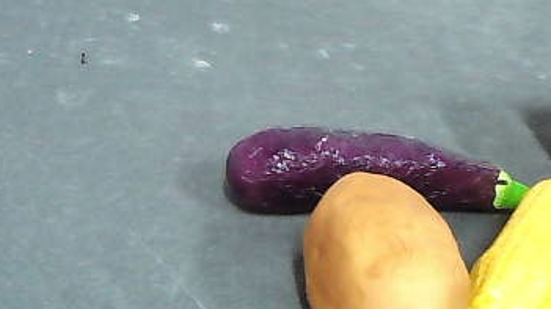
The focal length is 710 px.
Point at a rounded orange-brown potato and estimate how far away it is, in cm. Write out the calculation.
Position in the image: (385, 273)
Endpoints: (311, 308), (457, 246)
Size in the image = sqrt((457 - 311)^2 + (308 - 246)^2) = 159 px
Real size: about 6.0 cm
Distance from the camera = focal length * real size / size in the image = 710 * 6.0 / 159 = 26.8 cm
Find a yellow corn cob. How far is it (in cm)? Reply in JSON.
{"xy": [550, 240], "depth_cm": 30.6}
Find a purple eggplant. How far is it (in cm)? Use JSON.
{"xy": [281, 170], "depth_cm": 33.3}
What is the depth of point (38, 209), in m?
0.326
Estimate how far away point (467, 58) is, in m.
0.572
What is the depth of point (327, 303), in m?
0.267
